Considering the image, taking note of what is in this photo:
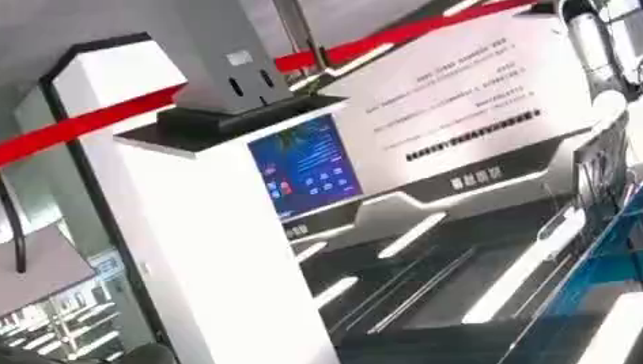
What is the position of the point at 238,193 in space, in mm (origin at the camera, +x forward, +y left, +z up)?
(3670, 529, -75)

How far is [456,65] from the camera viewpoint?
637.1 cm

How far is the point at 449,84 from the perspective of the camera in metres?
6.444

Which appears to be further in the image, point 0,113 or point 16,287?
point 0,113

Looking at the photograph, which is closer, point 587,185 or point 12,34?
point 12,34

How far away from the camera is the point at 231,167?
3.689m

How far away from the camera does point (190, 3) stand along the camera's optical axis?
1.309 metres

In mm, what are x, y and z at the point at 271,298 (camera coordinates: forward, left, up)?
(3643, 323, -733)

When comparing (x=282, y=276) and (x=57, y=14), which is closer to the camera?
(x=57, y=14)

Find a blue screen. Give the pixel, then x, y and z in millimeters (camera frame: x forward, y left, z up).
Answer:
(306,167), at (6612, 190, 147)

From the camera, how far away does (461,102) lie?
6.438 metres

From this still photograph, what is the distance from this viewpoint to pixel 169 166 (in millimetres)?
3377

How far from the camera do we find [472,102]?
251.84 inches

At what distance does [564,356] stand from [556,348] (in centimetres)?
6.9

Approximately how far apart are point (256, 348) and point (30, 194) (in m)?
1.875

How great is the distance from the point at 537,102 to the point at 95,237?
14.581ft

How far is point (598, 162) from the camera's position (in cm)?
454.1

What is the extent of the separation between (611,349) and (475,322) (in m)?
1.155
